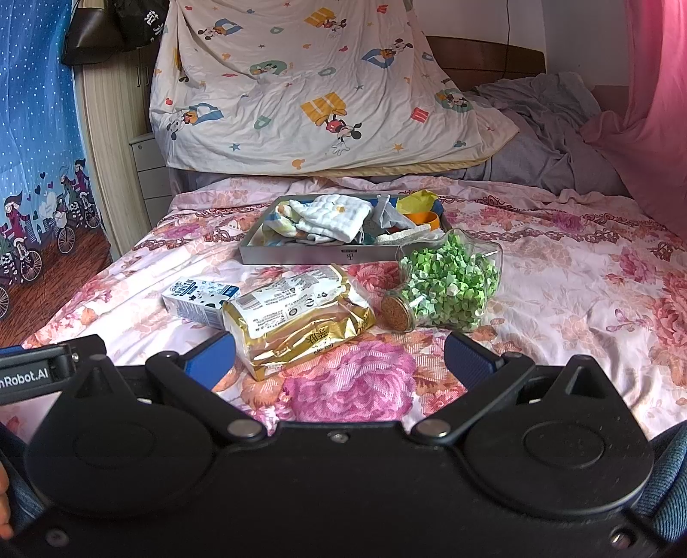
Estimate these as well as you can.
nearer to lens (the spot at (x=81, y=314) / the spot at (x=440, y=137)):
The spot at (x=81, y=314)
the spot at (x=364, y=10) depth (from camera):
0.930 m
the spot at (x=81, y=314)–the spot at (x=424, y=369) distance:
0.611 m
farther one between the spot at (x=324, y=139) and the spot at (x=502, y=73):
The spot at (x=502, y=73)
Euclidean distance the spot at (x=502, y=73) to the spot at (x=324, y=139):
1.081 m
